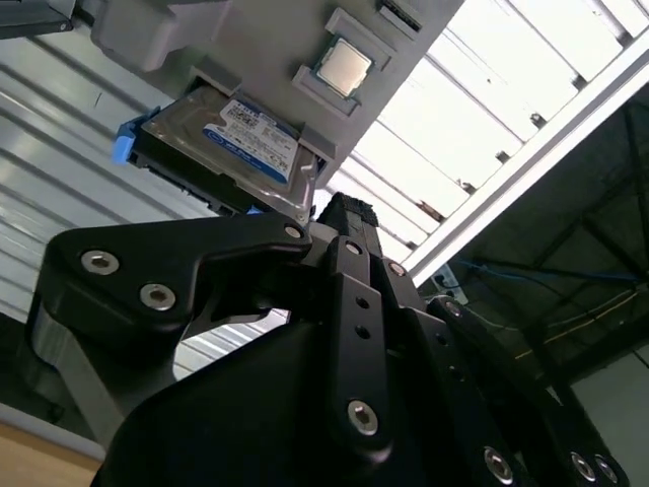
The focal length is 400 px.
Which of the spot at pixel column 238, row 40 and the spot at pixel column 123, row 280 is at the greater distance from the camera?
That would be the spot at pixel column 238, row 40.
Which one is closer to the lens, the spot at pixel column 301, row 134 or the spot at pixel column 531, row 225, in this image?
The spot at pixel column 301, row 134 is closer.
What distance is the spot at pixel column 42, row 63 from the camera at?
That's 0.336 m.
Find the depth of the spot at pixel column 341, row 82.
I'd estimate 0.314 m.
